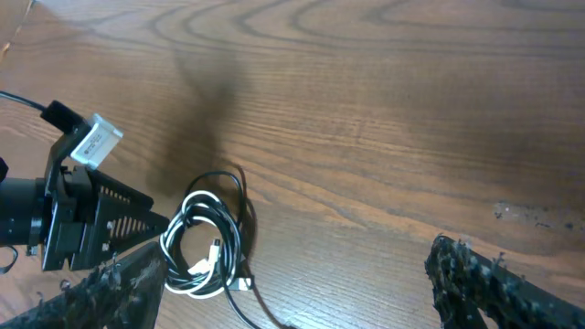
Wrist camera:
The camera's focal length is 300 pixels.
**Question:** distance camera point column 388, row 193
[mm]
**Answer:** Around 280 millimetres.

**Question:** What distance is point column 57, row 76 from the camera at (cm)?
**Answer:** Around 59.8 centimetres.

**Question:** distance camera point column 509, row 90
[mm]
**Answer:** Around 265 millimetres.

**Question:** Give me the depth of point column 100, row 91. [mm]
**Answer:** Around 520 millimetres.

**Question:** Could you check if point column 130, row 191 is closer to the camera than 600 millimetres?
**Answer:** Yes.

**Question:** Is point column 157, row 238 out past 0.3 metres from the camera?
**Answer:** Yes.

